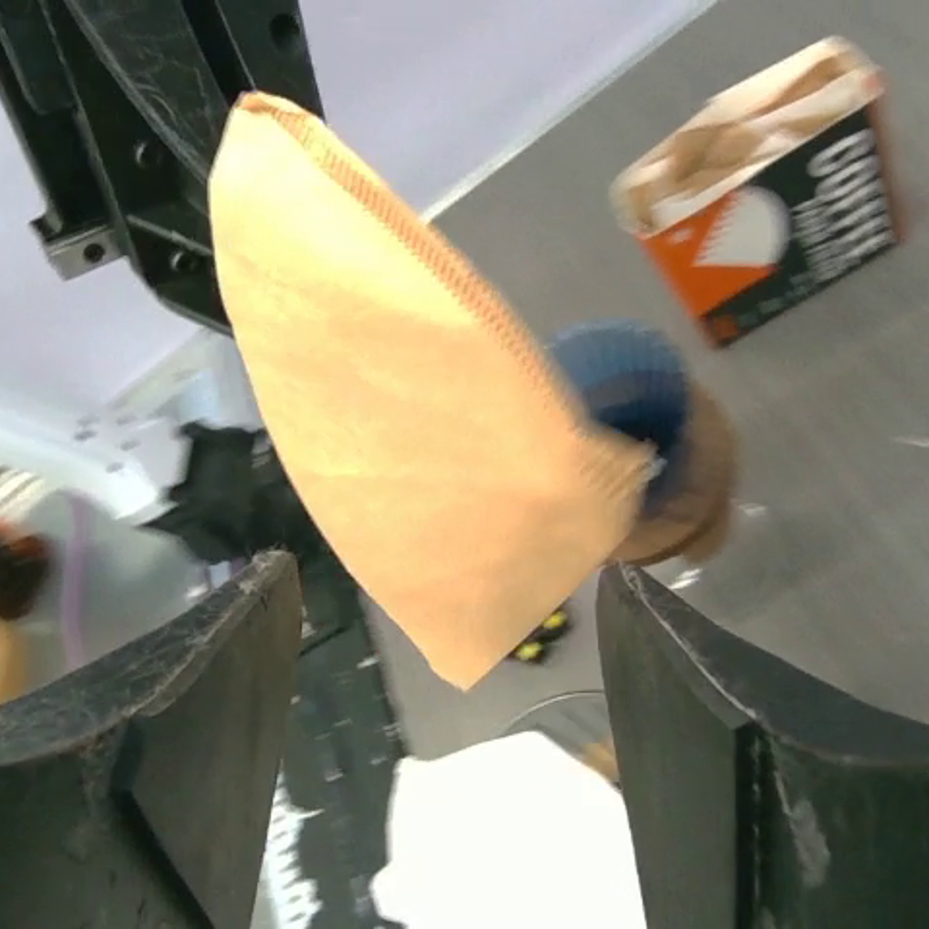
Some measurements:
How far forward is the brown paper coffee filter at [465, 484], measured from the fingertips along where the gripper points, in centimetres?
3.2cm.

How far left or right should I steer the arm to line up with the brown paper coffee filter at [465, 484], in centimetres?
Right 0.3cm.

